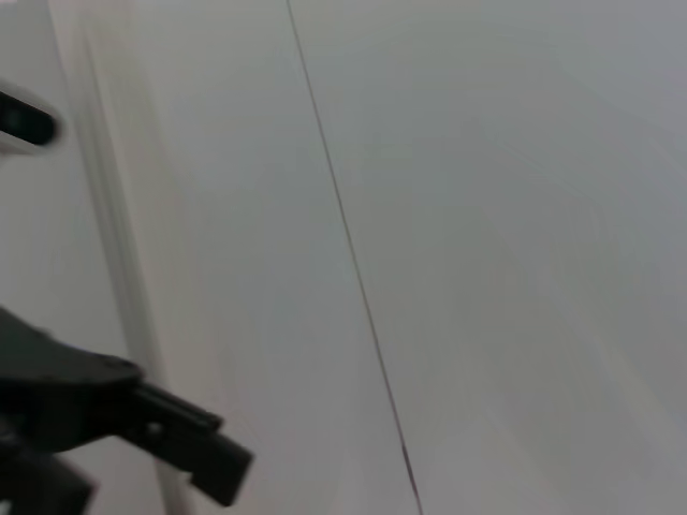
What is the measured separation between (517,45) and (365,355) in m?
0.28

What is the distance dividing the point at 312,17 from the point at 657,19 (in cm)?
30.5

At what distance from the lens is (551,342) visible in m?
0.41

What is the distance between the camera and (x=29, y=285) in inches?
43.33

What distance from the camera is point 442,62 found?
17.94 inches

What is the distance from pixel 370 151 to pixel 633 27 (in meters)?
0.22

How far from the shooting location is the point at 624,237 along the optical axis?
363 mm

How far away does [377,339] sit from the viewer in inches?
21.35

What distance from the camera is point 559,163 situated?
0.39 m

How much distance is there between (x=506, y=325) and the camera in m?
0.43

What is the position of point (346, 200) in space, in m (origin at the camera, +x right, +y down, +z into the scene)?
(-0.004, -0.051, 0.551)

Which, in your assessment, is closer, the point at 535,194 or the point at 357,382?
the point at 535,194

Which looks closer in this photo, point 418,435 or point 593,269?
point 593,269

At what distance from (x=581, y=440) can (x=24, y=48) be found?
1071mm

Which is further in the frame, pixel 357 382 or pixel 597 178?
pixel 357 382

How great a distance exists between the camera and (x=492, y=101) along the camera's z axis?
42.6 centimetres

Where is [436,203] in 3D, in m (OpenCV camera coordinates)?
(0.062, -0.041, 0.469)

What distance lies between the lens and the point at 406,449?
538 millimetres

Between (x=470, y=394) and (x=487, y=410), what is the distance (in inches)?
0.67

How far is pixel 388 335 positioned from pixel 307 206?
0.489 feet

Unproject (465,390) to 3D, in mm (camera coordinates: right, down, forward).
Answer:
(83, 94, 472)
